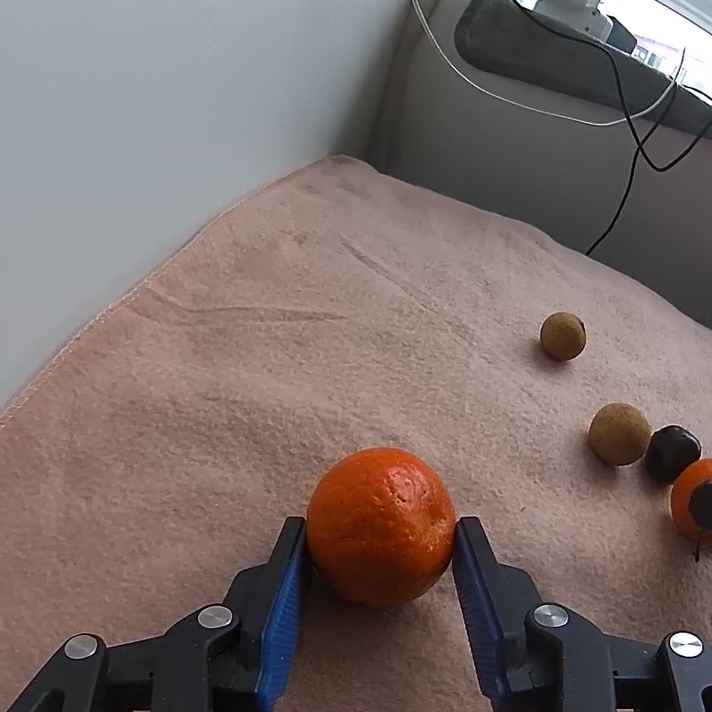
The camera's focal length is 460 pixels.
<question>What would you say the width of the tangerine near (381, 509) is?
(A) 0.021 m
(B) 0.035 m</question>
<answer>B</answer>
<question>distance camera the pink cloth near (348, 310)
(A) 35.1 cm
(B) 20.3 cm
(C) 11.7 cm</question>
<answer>B</answer>
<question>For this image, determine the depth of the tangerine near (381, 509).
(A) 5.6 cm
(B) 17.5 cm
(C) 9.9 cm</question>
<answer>C</answer>
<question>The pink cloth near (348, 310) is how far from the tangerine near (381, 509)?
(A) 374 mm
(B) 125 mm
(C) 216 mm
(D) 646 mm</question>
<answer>B</answer>
